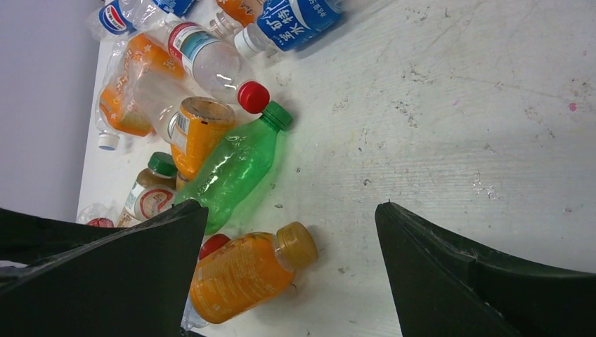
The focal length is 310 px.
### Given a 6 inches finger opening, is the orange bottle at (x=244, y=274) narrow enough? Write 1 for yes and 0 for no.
1

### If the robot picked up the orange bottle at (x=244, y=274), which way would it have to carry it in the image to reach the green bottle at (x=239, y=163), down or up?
up

